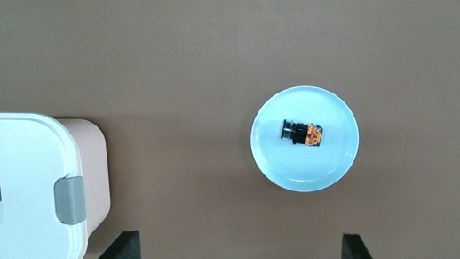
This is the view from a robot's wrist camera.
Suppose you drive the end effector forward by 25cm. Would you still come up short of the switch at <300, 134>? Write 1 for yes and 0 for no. 1
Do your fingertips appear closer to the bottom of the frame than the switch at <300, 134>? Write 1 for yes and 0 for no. 1.
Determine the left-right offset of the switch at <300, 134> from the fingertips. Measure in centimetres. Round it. My estimate is 7cm to the right.
